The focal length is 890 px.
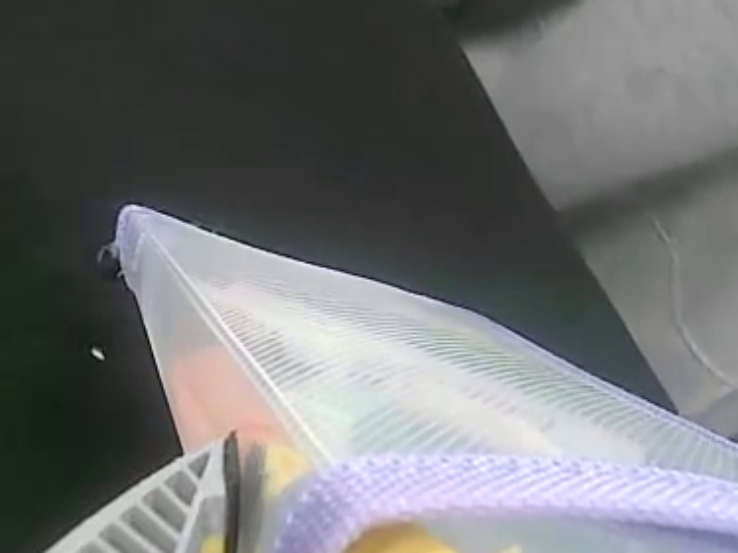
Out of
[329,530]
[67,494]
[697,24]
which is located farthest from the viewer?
[697,24]

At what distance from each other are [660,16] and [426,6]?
18.2 centimetres

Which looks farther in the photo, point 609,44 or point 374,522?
point 609,44

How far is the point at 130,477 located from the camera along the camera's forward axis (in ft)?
1.074

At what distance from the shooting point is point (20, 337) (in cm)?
32.3

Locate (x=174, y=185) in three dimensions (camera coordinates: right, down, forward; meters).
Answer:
(-0.081, -0.037, 0.370)

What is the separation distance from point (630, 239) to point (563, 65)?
0.503ft

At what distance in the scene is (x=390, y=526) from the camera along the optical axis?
0.111 m

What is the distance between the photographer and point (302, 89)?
16.28 inches

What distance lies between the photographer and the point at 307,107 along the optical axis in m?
0.412

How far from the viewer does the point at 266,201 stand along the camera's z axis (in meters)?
0.388

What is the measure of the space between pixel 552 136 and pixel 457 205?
0.215 metres

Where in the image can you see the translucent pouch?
(522,424)

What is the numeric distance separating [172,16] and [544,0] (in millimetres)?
313

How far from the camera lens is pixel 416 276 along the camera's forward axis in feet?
1.352

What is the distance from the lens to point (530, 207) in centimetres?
45.8

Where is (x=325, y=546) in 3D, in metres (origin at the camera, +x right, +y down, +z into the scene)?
(-0.005, 0.031, 0.102)

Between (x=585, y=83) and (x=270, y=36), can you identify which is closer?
(x=270, y=36)
